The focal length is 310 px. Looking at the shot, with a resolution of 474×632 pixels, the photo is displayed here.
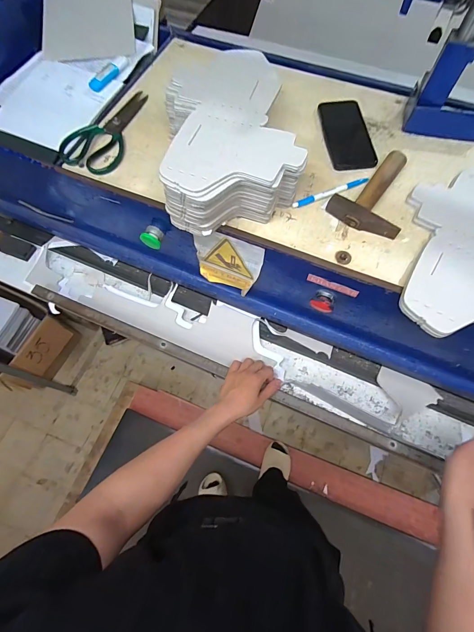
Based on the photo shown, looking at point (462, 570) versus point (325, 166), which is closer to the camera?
point (462, 570)

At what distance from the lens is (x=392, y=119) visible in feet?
1.891

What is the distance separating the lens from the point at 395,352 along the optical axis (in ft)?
1.947

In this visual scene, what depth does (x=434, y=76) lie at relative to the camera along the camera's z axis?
491 millimetres

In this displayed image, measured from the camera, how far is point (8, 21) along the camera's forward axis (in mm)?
634

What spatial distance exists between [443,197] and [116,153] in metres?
0.553

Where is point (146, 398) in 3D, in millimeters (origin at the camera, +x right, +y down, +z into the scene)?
(-425, 385, 1464)

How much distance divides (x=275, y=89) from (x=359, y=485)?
4.711 feet

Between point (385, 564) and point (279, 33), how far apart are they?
2207mm

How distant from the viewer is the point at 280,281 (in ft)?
1.827

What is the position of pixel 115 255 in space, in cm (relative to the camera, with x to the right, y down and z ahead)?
(-27.2, -13.5, 69.9)

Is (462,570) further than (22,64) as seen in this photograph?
No

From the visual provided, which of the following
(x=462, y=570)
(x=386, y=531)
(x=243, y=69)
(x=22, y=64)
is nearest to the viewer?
(x=462, y=570)

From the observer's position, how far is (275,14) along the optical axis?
134.4cm

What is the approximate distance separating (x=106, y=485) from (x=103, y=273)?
1.670 ft

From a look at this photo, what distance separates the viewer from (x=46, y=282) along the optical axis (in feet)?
2.483

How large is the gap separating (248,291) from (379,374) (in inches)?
12.58

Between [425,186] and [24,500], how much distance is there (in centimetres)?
178.2

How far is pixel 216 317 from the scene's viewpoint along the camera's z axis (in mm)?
695

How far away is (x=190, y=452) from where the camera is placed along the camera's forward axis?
0.485m

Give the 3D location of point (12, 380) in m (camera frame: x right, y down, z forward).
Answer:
(-0.984, 0.285, 1.370)

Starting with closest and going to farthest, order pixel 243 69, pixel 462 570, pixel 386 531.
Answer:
pixel 462 570
pixel 243 69
pixel 386 531
